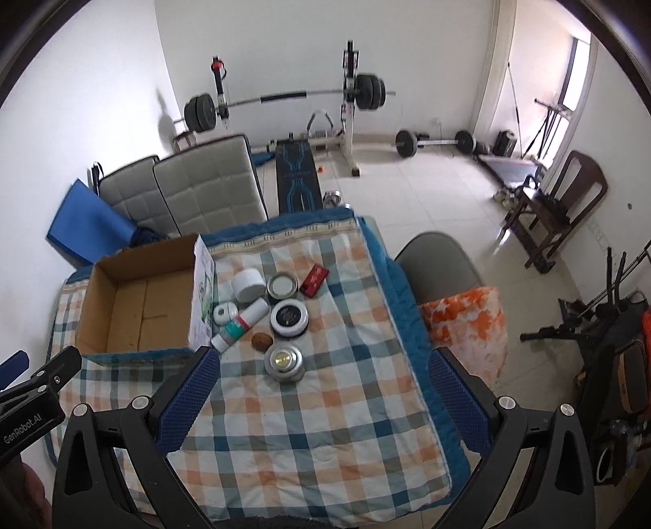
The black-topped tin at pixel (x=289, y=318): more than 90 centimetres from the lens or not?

no

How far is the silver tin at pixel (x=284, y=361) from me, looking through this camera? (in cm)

39.4 centimetres

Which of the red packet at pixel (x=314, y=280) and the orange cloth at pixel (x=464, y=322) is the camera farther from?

the red packet

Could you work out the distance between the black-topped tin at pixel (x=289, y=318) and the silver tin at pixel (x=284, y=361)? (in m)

0.088 metres

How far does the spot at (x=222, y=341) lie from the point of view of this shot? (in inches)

16.9 inches

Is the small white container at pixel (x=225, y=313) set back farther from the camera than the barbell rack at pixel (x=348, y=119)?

no

